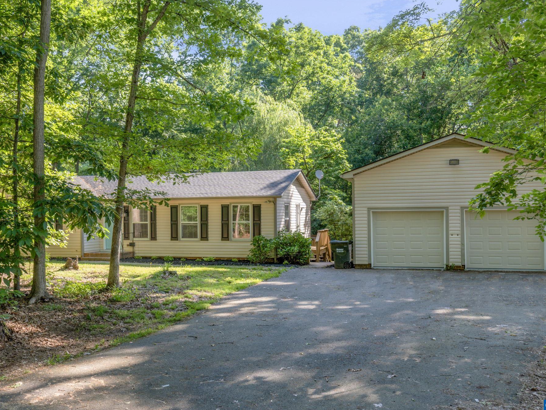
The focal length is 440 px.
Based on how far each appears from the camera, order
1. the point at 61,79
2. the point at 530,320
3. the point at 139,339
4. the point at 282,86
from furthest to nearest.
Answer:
the point at 282,86, the point at 61,79, the point at 530,320, the point at 139,339

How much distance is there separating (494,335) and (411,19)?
9875 mm

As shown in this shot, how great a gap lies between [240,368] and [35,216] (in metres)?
3.81

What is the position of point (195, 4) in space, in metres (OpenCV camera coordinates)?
(-1.67, -4.29, 9.38)

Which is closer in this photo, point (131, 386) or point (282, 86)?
point (131, 386)

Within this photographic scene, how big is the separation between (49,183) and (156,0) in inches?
175

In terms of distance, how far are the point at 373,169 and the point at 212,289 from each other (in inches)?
288

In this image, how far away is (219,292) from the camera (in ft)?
34.4

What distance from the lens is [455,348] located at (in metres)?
6.08

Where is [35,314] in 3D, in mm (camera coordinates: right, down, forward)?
(-3981, 1830, 7288)

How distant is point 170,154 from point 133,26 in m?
2.98

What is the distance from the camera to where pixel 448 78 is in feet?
58.8

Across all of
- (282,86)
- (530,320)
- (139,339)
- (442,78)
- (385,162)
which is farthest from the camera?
(282,86)

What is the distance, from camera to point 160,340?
6.52 metres

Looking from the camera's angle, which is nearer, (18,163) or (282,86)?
(18,163)

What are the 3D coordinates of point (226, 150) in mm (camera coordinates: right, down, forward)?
(-1055, -1240, 9927)

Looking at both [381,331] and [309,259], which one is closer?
[381,331]

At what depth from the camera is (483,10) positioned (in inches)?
274

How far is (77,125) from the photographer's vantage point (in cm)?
926

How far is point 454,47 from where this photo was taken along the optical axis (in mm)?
9137

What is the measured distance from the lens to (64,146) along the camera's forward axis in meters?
7.63

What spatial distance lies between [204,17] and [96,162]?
14.7 feet

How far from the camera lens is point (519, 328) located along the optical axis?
720 cm
